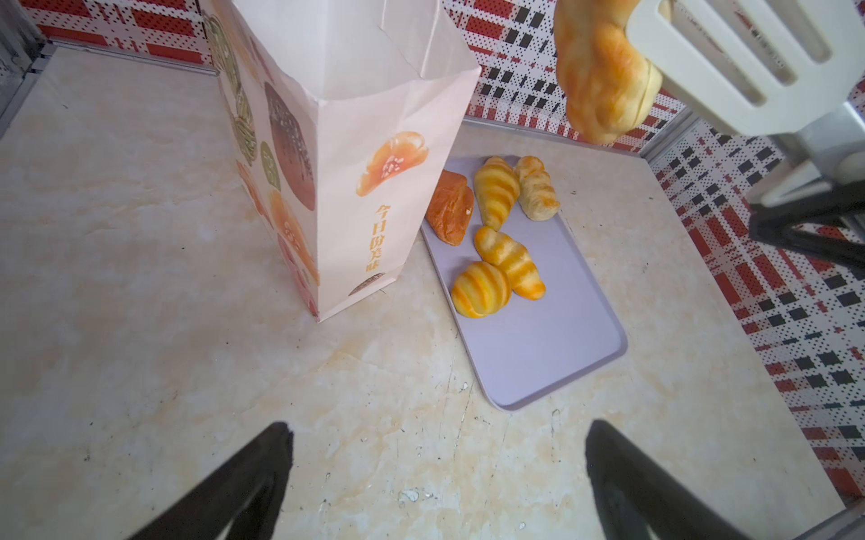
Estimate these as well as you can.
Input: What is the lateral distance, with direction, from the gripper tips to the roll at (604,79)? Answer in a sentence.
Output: The horizontal offset in the image from the tool tip to the roll at (604,79) is 0.09 m right.
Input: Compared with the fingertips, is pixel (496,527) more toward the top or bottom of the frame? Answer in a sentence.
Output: Pixel (496,527) is closer to the bottom edge than the fingertips.
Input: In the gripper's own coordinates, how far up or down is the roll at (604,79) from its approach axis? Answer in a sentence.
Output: Relative to where the jaws point in the wrist view, the roll at (604,79) is 0.10 m up.
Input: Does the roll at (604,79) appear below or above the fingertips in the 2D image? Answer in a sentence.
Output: In the 2D image, the roll at (604,79) is above the fingertips.
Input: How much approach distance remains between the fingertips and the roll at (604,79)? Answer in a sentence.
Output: In the gripper's forward direction, the gap from the tips to the roll at (604,79) measures 0.11 m.
